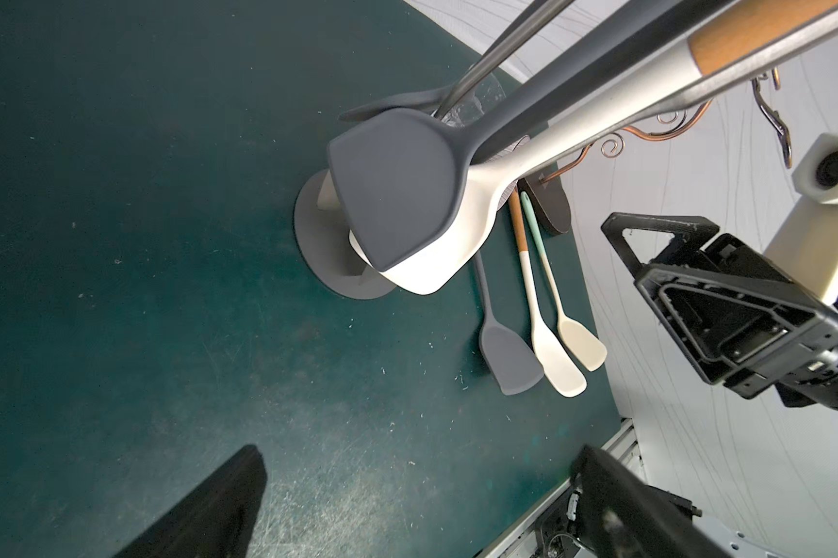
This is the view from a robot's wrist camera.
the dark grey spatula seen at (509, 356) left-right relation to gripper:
right
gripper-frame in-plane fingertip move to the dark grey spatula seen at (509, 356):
4.6 inches right / 7.5 inches down
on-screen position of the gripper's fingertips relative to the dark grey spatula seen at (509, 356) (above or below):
below
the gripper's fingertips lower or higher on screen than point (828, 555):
higher
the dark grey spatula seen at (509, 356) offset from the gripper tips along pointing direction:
11.0 inches
